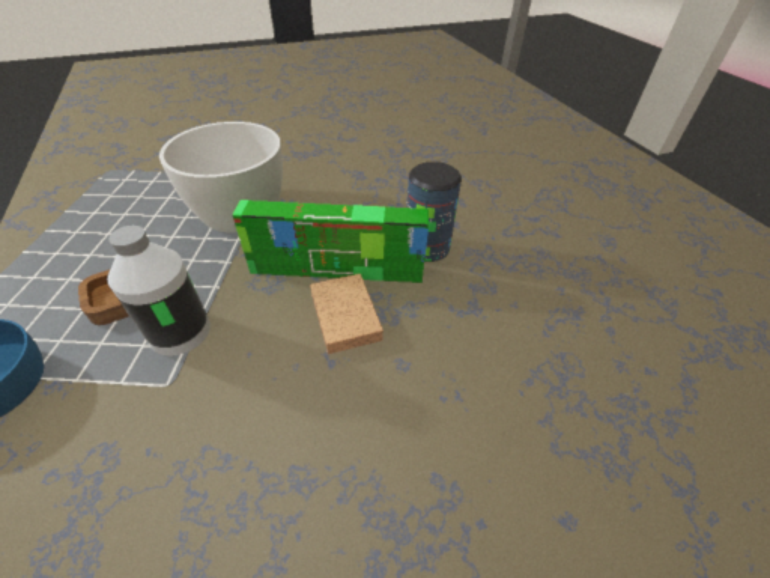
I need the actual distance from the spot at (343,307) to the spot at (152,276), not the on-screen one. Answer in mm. 200
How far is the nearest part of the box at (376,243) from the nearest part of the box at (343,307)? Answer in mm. 8
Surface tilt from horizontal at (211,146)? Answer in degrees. 84
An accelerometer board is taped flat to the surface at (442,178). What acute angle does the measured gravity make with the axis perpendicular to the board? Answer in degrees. 2
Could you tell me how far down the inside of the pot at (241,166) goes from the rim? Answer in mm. 102
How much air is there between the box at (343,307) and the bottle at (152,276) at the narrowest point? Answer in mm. 125
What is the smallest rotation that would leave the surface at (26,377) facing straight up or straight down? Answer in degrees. 83
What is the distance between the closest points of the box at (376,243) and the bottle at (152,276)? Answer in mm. 81
